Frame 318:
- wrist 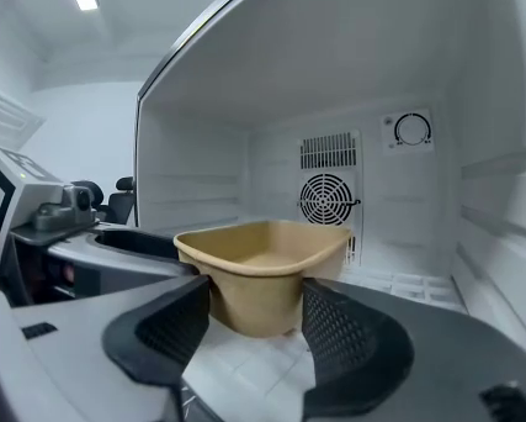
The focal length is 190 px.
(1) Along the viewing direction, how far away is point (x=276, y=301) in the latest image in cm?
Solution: 9.6 cm
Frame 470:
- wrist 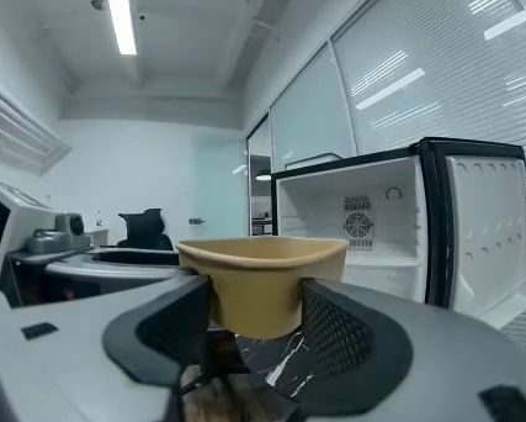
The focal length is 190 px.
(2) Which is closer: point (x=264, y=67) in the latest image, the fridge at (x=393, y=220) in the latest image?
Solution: the fridge at (x=393, y=220) in the latest image
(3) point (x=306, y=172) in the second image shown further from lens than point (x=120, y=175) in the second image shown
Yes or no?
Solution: no
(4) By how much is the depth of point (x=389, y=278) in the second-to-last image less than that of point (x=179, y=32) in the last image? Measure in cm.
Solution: 145.2 cm
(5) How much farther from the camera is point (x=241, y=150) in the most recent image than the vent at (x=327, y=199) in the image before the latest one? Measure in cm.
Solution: 261.8 cm
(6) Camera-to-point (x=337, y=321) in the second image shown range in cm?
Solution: 6.6 cm
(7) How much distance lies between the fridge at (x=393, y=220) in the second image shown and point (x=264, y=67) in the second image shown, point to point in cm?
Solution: 256.4 cm
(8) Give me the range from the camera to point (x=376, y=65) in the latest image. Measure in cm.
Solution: 79.3 cm
